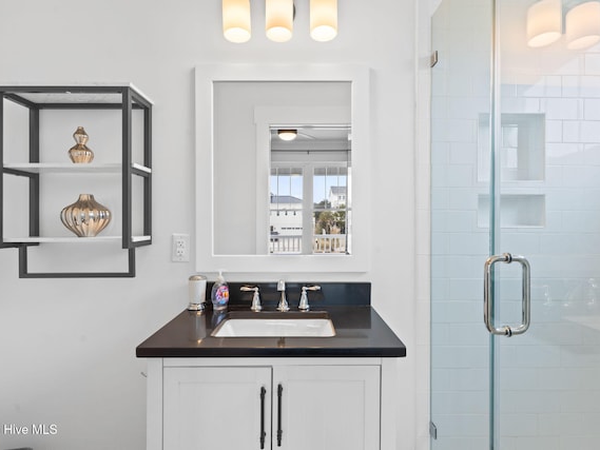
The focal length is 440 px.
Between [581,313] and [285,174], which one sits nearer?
[581,313]

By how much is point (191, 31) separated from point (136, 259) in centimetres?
103

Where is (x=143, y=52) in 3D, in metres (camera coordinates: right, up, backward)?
(-0.68, 0.76, -1.92)

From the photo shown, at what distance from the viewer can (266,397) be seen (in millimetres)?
1309

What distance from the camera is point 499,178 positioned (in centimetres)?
135

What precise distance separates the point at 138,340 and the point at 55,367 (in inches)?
14.6

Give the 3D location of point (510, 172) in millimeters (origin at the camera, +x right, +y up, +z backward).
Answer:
(612, 153, -1277)

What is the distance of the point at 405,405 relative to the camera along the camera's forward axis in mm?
1922

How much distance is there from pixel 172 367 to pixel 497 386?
38.8 inches

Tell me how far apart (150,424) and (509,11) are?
159 centimetres

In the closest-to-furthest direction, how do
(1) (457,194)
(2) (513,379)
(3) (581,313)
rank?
(3) (581,313)
(2) (513,379)
(1) (457,194)

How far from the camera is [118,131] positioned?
191cm

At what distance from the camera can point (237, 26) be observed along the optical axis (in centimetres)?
181

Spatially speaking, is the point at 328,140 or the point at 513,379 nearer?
the point at 513,379

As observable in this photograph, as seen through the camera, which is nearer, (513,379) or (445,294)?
(513,379)

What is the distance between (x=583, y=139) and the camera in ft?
3.28

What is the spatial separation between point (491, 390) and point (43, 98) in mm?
1995

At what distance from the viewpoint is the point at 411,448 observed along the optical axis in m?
1.92

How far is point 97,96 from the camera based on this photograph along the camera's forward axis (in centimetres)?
179

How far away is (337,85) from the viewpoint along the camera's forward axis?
1909 mm

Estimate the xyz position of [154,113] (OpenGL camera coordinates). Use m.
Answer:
(-0.64, 0.49, -1.92)

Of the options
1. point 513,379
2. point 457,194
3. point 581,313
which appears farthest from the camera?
point 457,194

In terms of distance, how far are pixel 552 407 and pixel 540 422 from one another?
2.7 inches
